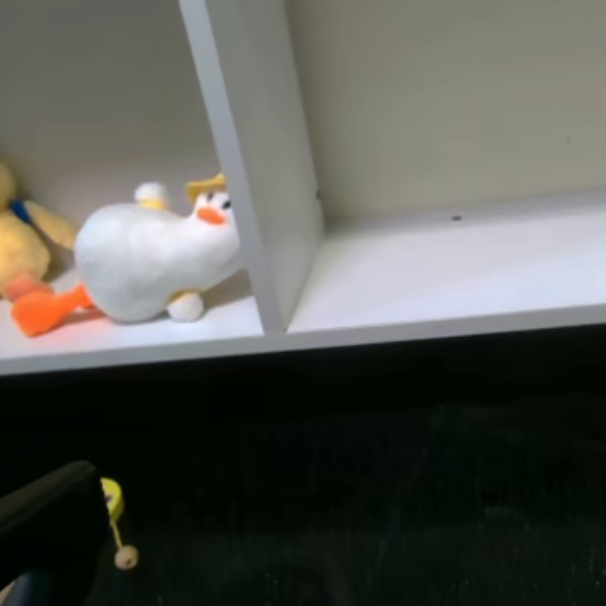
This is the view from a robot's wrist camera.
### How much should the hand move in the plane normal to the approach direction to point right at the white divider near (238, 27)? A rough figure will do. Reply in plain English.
To line the gripper up with the white divider near (238, 27) in its own frame, it should move 3 inches left and 3 inches up.

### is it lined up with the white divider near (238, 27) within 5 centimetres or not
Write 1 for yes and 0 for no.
0

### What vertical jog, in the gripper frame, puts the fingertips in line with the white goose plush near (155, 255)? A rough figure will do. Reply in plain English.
The gripper's vertical error to the white goose plush near (155, 255), expressed in its own frame, is 2 inches down.

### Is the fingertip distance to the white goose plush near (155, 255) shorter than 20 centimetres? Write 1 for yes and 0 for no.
0

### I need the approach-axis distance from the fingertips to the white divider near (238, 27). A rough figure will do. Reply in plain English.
In the gripper's forward direction, the gap from the tips to the white divider near (238, 27) measures 10 inches.

